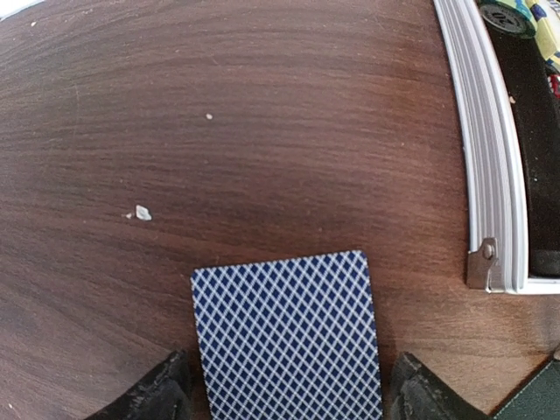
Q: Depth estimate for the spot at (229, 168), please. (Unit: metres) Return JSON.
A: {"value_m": 0.11}
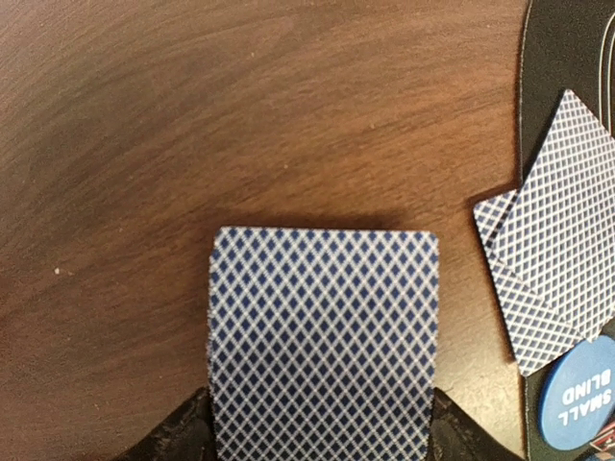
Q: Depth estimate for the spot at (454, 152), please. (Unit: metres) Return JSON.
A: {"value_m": 0.10}
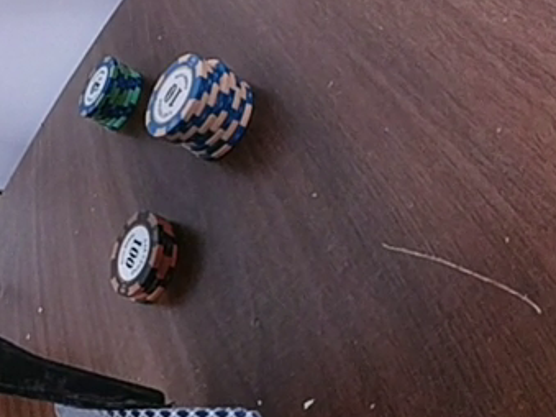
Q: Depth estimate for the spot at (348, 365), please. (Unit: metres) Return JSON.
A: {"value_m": 0.16}
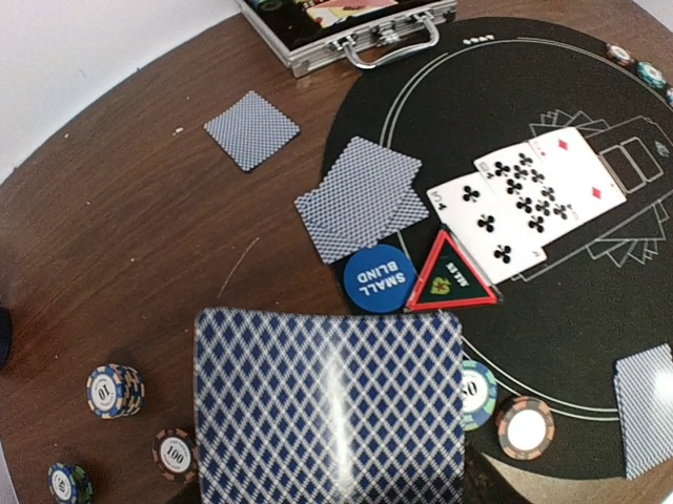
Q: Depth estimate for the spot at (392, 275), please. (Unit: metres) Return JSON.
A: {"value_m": 0.24}
